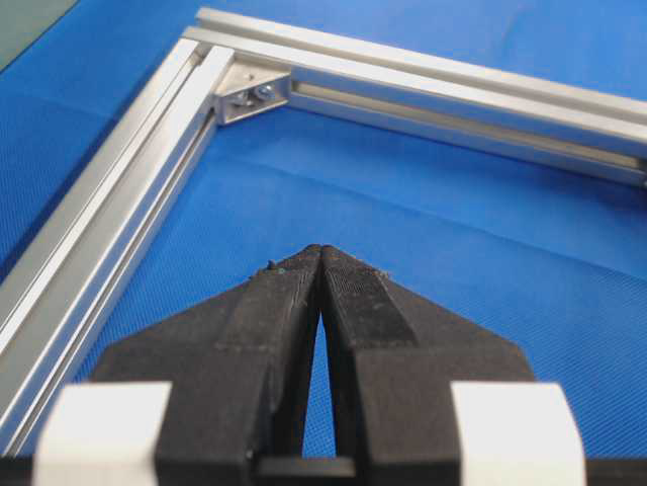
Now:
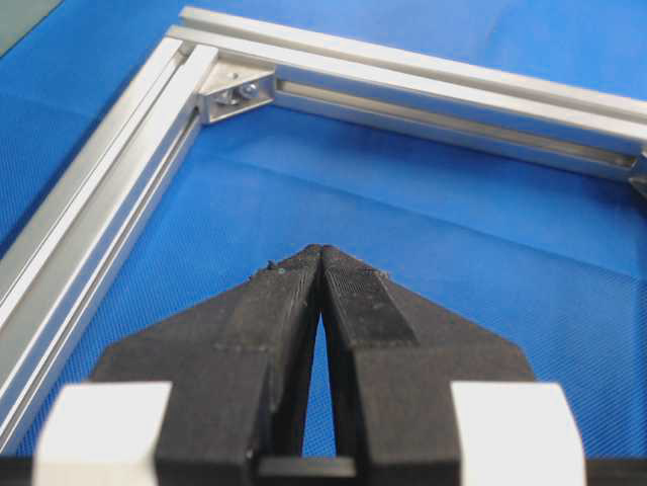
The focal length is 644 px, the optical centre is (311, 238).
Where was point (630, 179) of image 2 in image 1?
[645, 184]
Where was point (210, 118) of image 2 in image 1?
[226, 119]
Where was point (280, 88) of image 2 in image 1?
[296, 90]
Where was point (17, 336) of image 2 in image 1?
[35, 335]
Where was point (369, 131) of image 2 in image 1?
[384, 132]
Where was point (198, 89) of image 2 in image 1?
[214, 90]
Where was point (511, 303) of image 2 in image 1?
[526, 306]
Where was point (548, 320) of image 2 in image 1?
[563, 323]
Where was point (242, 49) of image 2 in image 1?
[257, 50]
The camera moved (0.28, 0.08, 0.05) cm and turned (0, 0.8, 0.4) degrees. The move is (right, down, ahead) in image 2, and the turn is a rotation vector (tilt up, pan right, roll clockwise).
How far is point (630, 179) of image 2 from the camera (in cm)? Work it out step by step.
Match in image 1: (645, 184)
Lens distortion: small
Without the rotation = (645, 184) rotated by (0, -0.8, -0.4) degrees = (633, 182)
Shift in x = 633 − 630 = 3 px, too small to triangulate
Depth by eye ≈ 30.7 cm
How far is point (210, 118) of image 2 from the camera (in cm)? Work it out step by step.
Match in image 1: (226, 119)
Lens distortion: small
Without the rotation = (226, 119) rotated by (0, -0.8, -0.4) degrees = (216, 119)
Shift in x = 216 − 210 = 6 px, too small to triangulate
Depth by eye ≈ 32.4 cm
